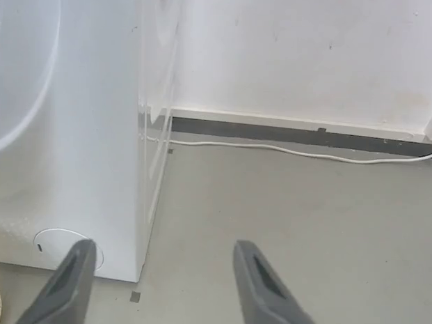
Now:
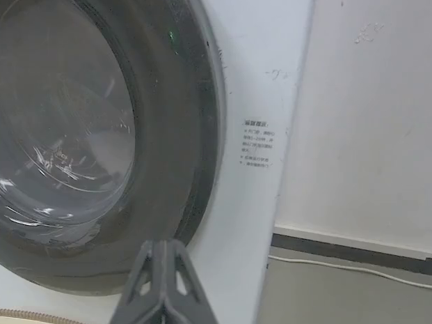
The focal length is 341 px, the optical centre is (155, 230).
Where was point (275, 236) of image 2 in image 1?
[176, 120]
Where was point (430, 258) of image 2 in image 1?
[321, 129]
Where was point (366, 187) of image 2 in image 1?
[262, 56]
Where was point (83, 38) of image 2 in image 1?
out of view
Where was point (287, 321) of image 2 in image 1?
[189, 201]
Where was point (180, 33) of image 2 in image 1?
out of view
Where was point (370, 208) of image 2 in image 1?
[267, 80]
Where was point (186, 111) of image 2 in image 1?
out of view
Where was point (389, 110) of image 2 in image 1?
out of view
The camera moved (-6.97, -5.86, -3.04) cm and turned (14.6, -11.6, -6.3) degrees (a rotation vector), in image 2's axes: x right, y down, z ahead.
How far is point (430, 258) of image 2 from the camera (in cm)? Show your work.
In image 1: (321, 129)
Lens distortion: too large to triangulate
Estimated depth ≈ 82.2 cm
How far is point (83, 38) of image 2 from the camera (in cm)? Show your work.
In image 1: out of view, so can't triangulate
Estimated depth ≈ 38.1 cm
